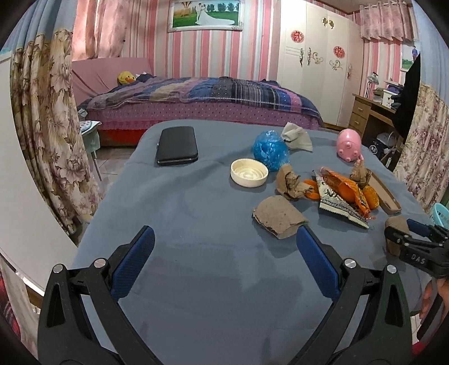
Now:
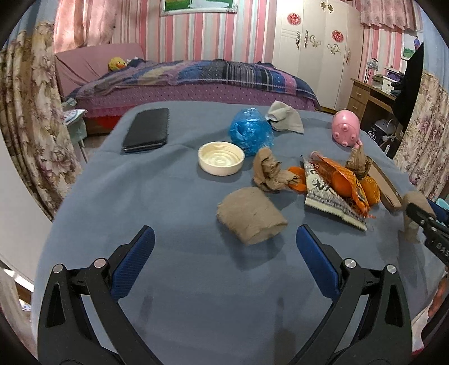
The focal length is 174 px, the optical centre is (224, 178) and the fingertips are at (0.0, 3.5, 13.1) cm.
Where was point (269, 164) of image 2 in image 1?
[291, 177]
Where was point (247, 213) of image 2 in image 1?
[278, 215]
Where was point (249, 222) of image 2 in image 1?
[281, 221]
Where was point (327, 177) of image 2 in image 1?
[334, 188]
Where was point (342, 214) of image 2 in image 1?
[348, 215]
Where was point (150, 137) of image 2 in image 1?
[183, 153]
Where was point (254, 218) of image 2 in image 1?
[285, 217]
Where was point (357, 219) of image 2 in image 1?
[360, 219]
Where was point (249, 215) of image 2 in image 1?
[279, 216]
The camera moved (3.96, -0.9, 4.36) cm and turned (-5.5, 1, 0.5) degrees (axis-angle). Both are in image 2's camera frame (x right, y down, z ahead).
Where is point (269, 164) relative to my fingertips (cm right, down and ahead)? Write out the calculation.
Same point in image 1: (291, 177)
Lens distortion: too large to triangulate
Depth: about 18.8 cm
Right of the camera: about 5.0 cm
Down from the camera: about -1.6 cm
From the fingertips = (right, down, depth) - fingertips = (5.0, -1.6, 18.8) - (0.0, 3.5, 13.1) = (5.0, -5.1, 5.7) cm
Between the fingers? no
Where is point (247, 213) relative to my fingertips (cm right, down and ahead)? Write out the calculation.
Same point in image 1: (278, 215)
Lens distortion: too large to triangulate
Depth: about 15.2 cm
Right of the camera = (x - centre x) * depth / focal length = (247 - 224) * 15.2 / 174 = 2.0 cm
Down from the camera = (y - centre y) * depth / focal length = (213 - 178) * 15.2 / 174 = 3.1 cm
From the fingertips = (right, down, depth) - fingertips = (2.0, 3.1, 15.2) - (0.0, 3.5, 13.1) = (2.0, -0.4, 2.1) cm
Between the fingers? no
